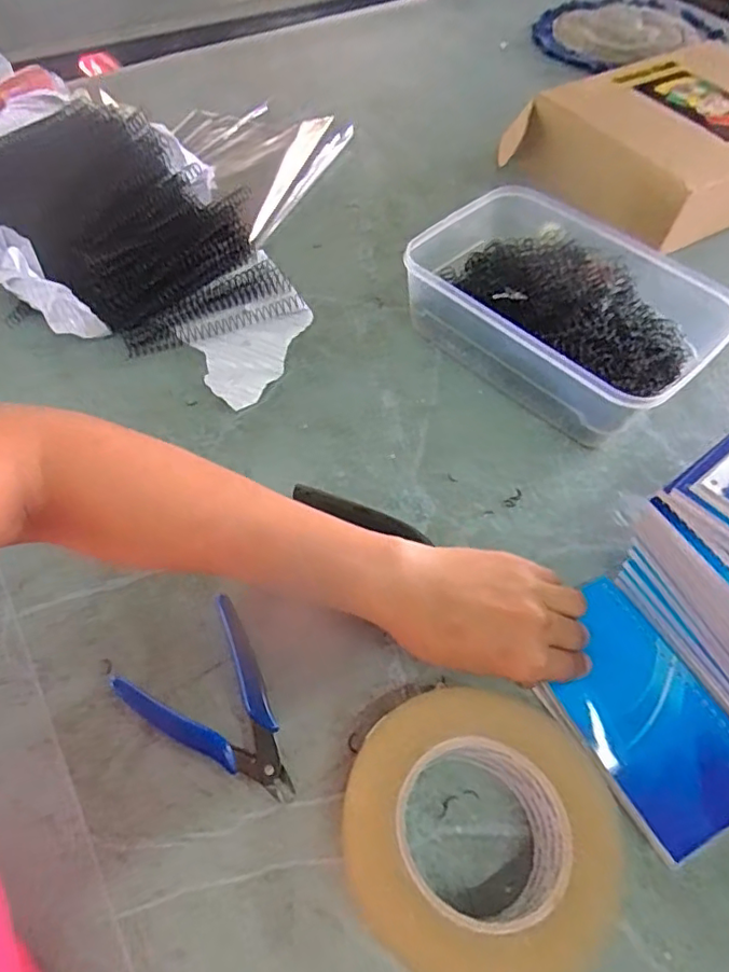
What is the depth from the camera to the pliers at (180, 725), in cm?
36.6
